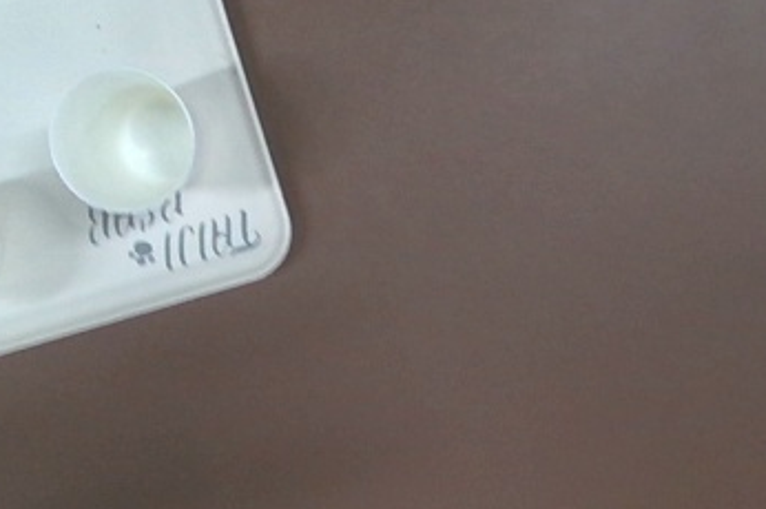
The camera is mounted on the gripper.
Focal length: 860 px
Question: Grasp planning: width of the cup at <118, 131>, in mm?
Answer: 85 mm.

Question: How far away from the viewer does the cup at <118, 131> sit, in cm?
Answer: 52.0 cm.

